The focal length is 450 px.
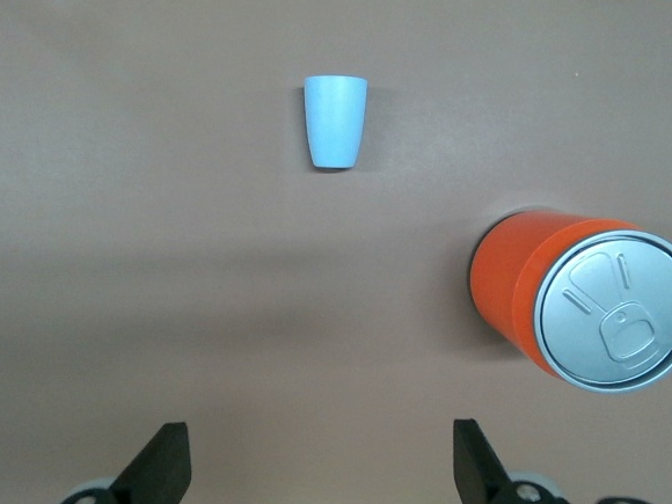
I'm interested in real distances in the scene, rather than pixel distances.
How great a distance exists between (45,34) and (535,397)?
0.845 metres

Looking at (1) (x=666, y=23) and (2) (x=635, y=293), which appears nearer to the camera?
(2) (x=635, y=293)

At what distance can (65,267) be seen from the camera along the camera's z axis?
0.643 meters

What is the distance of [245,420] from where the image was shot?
2.194 ft

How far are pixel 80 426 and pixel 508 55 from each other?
0.811 m

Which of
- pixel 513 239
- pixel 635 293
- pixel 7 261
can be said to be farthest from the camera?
pixel 7 261

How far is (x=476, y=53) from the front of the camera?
1.932 ft

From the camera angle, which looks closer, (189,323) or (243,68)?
(243,68)

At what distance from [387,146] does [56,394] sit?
605mm

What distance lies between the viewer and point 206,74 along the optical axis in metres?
0.603

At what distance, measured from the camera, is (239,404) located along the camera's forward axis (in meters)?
0.666

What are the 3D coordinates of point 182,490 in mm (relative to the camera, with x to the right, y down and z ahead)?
(-59, 92, 172)

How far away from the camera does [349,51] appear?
0.594 m

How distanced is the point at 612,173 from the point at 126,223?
676 mm

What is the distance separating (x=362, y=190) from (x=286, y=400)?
327 millimetres

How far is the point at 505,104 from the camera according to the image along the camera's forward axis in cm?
59.7

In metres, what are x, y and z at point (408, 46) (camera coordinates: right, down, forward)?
(0.096, -0.270, 0.591)

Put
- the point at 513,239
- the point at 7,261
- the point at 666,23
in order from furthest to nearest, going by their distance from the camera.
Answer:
the point at 7,261
the point at 666,23
the point at 513,239

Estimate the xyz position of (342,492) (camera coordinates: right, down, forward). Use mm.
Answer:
(10, 373, 681)

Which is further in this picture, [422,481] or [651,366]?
[422,481]

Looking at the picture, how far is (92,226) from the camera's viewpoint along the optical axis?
63.4cm

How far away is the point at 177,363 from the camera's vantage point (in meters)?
0.659

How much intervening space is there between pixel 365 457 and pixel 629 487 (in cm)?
41.6
